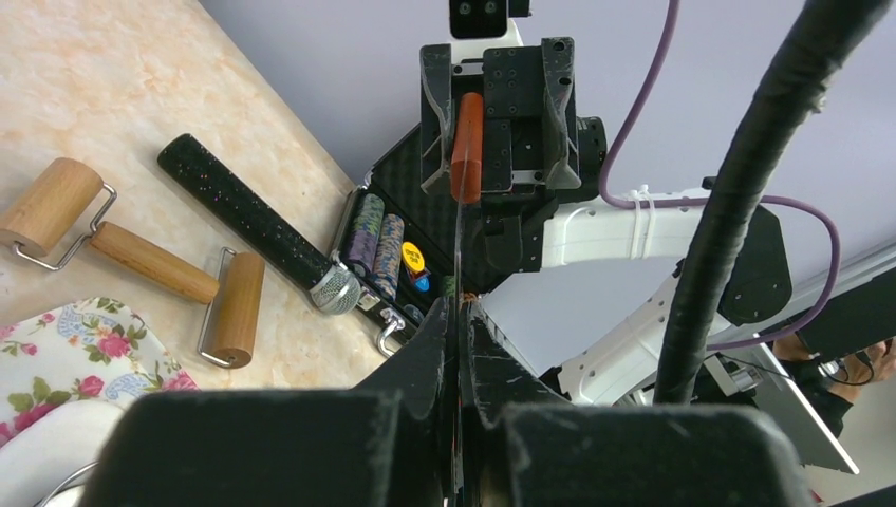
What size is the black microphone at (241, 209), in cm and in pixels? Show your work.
Real span ≈ 22.9 cm
Edges: (167, 145), (353, 307)
Span in pixels = sqrt((353 - 167)^2 + (307 - 145)^2) = 247 px
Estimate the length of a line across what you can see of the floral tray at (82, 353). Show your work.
Real span ≈ 5.8 cm
Edges: (65, 306), (93, 398)
Span in pixels = sqrt((93 - 65)^2 + (398 - 306)^2) = 96 px
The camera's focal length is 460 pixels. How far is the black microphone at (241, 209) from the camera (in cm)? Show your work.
Depth = focal length * real span / span in pixels = 460 * 22.9 / 247 = 42.6 cm
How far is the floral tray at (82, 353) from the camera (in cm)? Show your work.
Depth = focal length * real span / span in pixels = 460 * 5.8 / 96 = 27.8 cm
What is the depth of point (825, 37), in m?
0.057
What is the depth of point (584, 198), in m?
0.409
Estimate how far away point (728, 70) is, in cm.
66.1
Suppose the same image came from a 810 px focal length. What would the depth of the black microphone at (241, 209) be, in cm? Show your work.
Depth = focal length * real span / span in pixels = 810 * 22.9 / 247 = 75.1 cm
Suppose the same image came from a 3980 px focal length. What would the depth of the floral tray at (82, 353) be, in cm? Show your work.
Depth = focal length * real span / span in pixels = 3980 * 5.8 / 96 = 240.5 cm
